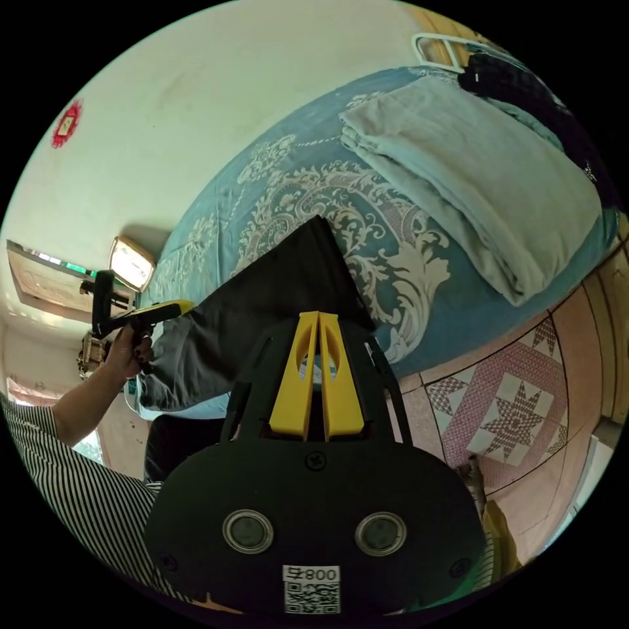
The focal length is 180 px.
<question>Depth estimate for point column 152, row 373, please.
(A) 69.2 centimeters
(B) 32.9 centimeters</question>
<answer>A</answer>
